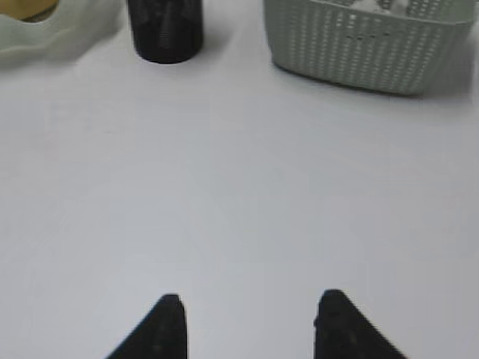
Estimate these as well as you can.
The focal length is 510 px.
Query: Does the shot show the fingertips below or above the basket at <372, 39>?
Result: below
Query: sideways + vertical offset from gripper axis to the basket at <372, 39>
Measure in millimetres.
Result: right 113 / up 37
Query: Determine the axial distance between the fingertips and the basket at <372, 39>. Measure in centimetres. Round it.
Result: 38
